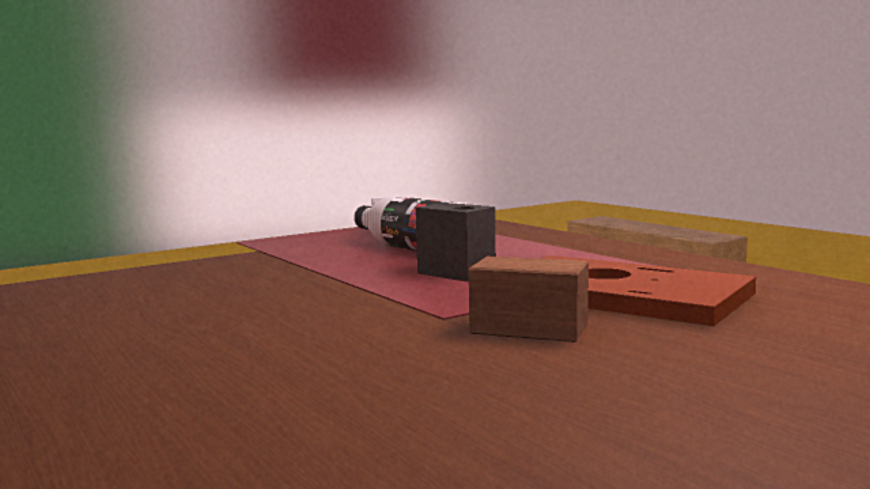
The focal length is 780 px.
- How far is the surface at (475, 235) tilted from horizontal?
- 90 degrees
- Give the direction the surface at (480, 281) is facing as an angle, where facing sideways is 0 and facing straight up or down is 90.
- 0 degrees
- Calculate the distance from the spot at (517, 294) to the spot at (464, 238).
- 18.5 cm
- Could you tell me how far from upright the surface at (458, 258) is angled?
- 0 degrees
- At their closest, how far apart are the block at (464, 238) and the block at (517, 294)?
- 12.4 cm
